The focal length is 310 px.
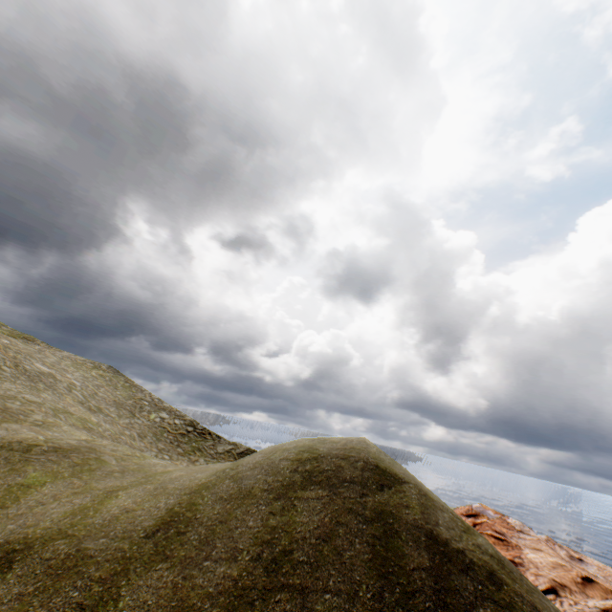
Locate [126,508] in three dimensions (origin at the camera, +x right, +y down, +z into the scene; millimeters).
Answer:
(-5548, 6258, 9469)

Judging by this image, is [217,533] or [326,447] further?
[326,447]

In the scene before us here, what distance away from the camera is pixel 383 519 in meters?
9.00

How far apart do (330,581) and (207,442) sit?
30.6 metres

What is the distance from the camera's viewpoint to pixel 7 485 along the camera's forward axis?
10.5 metres

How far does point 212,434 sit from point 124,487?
26711 millimetres

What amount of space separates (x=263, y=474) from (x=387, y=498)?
4.26 meters

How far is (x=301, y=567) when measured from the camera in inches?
295

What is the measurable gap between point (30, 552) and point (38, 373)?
22422 millimetres

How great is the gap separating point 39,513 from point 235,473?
5848mm

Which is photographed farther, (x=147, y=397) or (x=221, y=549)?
(x=147, y=397)

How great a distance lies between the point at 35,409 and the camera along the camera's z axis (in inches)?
712

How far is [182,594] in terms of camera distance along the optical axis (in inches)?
268

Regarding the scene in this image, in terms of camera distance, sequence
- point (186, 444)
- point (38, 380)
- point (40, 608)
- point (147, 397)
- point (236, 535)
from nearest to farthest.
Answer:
point (40, 608), point (236, 535), point (38, 380), point (186, 444), point (147, 397)

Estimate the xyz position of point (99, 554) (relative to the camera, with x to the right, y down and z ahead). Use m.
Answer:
(-5.16, 6.22, 7.66)

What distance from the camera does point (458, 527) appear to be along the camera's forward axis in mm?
9930

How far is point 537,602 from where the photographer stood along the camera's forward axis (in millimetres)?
8266

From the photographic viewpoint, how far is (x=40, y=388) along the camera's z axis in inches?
886

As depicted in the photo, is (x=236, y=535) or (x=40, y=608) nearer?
(x=40, y=608)

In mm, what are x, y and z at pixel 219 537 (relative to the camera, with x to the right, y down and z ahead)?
(-2331, 6246, 8242)

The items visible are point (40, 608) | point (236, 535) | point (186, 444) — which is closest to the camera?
point (40, 608)

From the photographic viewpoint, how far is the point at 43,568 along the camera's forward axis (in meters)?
7.31

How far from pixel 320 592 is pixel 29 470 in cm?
1161
